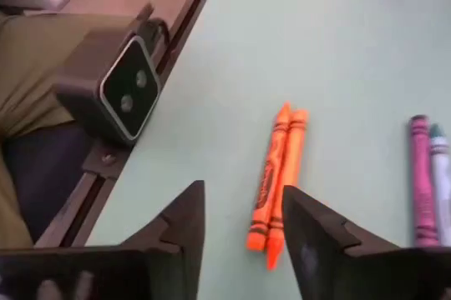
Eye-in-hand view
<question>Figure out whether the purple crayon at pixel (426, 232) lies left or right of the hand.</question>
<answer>Right</answer>
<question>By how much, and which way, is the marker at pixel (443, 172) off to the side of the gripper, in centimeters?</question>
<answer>10.5 centimeters right</answer>
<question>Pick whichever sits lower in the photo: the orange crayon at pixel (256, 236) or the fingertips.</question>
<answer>The orange crayon at pixel (256, 236)</answer>
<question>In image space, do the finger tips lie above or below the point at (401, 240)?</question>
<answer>Above</answer>
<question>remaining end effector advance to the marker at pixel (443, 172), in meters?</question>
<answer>0.031 meters</answer>
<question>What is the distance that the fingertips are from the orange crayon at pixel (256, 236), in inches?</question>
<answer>0.9 inches</answer>
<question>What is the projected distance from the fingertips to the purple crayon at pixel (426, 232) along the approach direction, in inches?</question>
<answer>0.3 inches</answer>
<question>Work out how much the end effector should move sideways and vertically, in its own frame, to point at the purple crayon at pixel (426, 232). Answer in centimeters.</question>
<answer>8.5 centimeters right and 2.4 centimeters down</answer>
